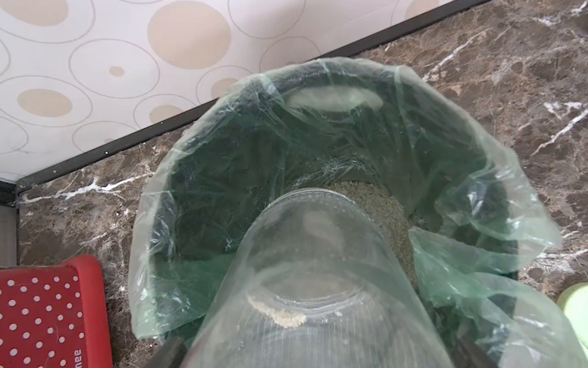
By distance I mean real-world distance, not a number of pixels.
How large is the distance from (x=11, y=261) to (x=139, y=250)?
22.02 inches

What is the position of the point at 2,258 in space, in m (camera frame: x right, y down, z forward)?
(-0.488, 0.117, 0.555)

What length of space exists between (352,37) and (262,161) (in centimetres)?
33.4

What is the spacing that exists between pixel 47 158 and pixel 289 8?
0.471 m

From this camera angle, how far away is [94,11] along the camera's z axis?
0.359 m

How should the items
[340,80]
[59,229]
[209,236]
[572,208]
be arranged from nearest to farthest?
[340,80], [209,236], [572,208], [59,229]

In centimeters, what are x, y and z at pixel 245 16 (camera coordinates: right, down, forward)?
(-6.3, -20.8, 41.1)

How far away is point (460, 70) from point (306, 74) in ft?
1.116

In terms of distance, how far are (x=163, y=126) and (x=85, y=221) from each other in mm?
182

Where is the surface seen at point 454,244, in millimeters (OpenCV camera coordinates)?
(77, 27, 140)

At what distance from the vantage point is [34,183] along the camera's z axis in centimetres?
57.1

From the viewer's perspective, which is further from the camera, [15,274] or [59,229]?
[59,229]

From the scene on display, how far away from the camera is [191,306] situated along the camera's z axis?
18.1 centimetres

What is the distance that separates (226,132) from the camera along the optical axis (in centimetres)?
20.1

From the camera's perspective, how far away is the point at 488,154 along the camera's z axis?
143mm

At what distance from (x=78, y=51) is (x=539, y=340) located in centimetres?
50.4

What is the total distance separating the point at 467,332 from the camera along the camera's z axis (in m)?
0.140

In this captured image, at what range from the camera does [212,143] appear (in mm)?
201

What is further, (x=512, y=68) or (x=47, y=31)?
(x=512, y=68)

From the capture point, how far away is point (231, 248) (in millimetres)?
256

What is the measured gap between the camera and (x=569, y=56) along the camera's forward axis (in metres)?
0.387

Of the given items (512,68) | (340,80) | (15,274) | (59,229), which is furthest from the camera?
(59,229)

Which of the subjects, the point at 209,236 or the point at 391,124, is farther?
the point at 209,236
